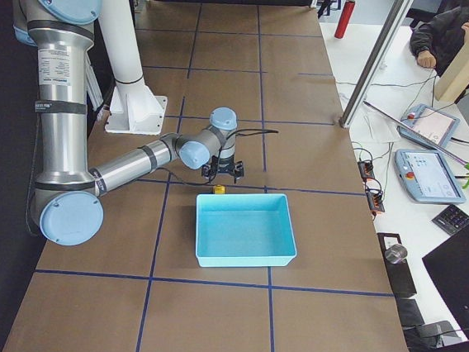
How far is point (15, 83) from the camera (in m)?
0.978
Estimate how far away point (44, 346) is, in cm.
90.9
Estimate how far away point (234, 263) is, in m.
1.022
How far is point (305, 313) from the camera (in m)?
0.959
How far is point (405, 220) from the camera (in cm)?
127.2
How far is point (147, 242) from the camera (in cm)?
110.1
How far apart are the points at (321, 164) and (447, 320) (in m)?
0.703
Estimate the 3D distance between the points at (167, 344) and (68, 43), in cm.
81.6
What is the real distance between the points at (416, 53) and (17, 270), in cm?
250.5
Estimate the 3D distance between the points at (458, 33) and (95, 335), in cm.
259.5
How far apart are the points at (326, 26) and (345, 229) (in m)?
1.734
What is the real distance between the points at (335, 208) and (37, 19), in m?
1.088
